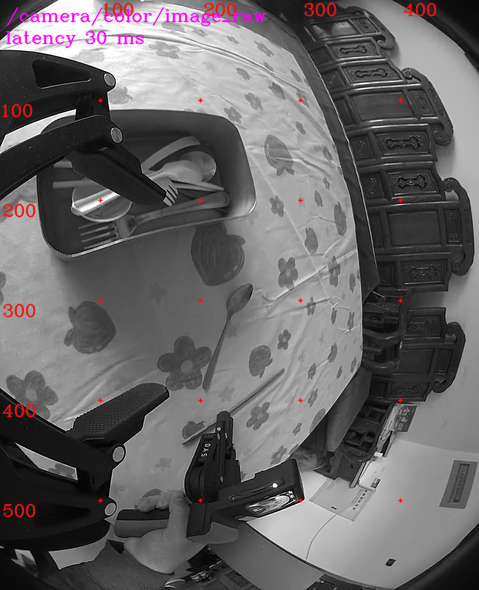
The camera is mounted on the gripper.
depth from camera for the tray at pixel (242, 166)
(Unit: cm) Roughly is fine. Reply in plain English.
22 centimetres from the camera.
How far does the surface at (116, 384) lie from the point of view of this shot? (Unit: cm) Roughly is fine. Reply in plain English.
Somewhere near 20 centimetres.
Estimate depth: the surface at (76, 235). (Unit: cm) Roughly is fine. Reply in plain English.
Maybe 17 centimetres.
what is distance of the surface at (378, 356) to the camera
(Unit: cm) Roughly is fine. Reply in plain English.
Maybe 80 centimetres.
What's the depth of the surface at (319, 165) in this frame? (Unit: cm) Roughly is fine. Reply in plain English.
42 centimetres or so.
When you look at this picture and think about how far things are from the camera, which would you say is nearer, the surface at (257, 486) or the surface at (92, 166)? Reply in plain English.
That's the surface at (92, 166).
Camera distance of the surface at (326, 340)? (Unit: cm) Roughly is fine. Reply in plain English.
46 centimetres or so.
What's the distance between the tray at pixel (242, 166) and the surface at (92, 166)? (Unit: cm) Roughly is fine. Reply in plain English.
Estimated: 20 centimetres.
